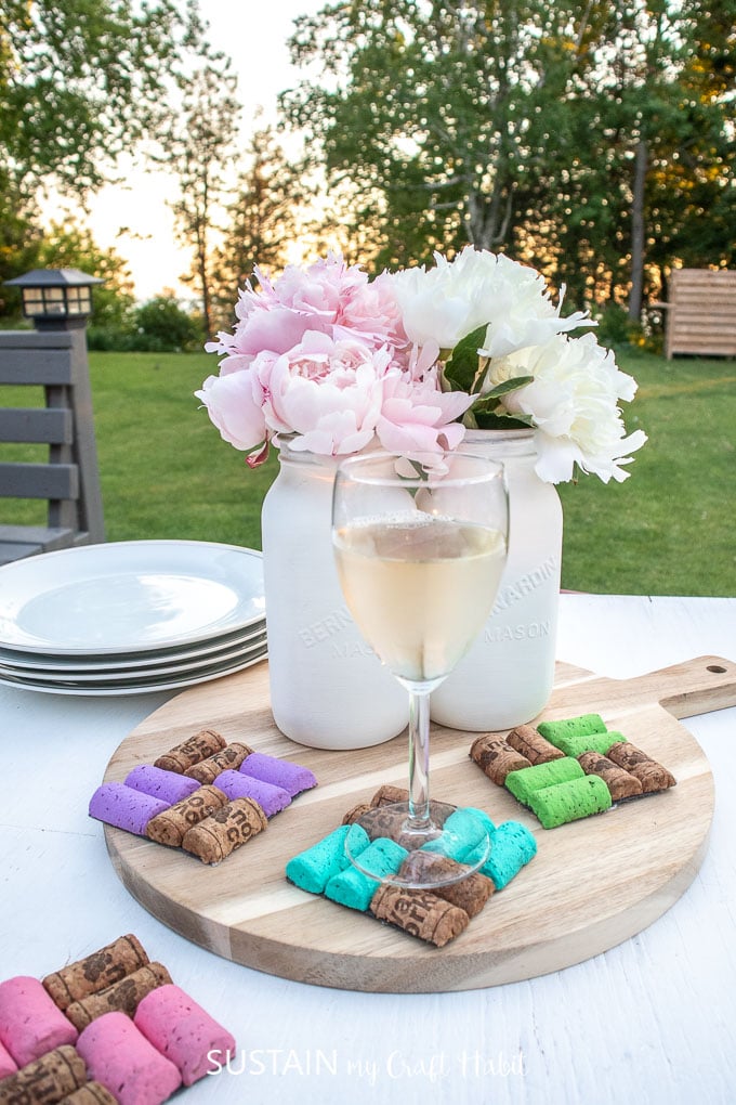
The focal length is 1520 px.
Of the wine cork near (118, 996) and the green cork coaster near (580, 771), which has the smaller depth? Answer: The wine cork sits closer.
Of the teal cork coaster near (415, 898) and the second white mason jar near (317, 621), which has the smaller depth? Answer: The teal cork coaster sits closer.
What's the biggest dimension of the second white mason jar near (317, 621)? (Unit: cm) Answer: Around 16.0 centimeters long.
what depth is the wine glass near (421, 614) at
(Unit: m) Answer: Roughly 0.651 meters.
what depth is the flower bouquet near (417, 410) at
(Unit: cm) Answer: That's 73.2 centimeters.
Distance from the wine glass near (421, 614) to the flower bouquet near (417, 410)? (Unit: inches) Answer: It comes to 4.9 inches.
